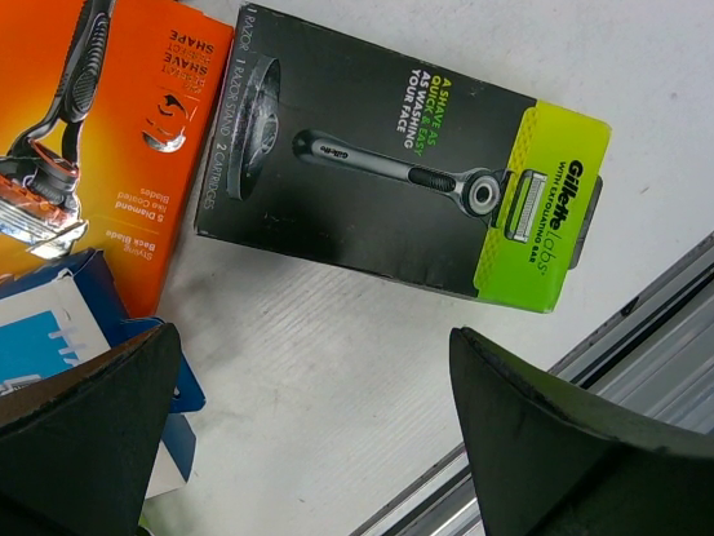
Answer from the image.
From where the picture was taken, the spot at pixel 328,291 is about 29 cm away.
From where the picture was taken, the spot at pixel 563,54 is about 29 cm away.
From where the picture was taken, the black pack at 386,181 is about 23 cm away.
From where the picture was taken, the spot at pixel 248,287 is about 27 cm away.
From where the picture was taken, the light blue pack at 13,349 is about 19 cm away.
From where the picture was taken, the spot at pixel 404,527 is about 34 cm away.
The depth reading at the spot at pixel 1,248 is 22 cm.
